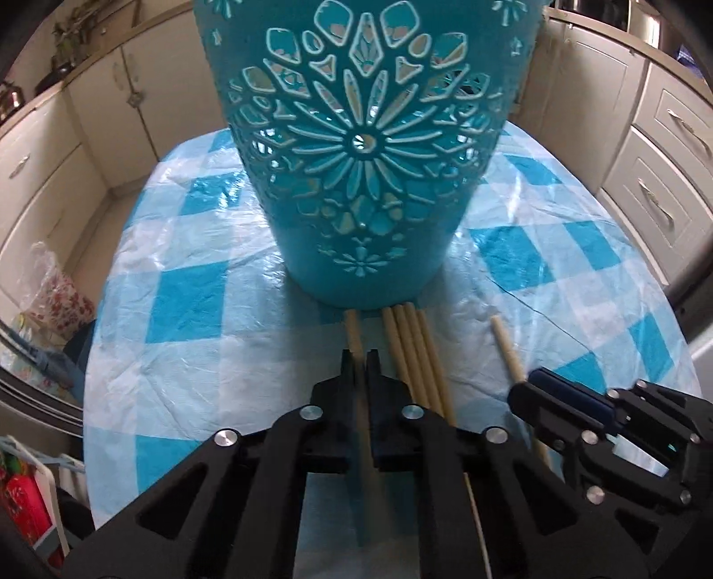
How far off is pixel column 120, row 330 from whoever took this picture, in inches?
5.1 in

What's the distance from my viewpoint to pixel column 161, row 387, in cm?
11.4 cm

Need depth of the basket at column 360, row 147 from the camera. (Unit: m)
0.063 m

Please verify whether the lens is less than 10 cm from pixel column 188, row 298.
No

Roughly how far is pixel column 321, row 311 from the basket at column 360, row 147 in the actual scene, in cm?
9.8 cm

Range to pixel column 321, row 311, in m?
0.146 m

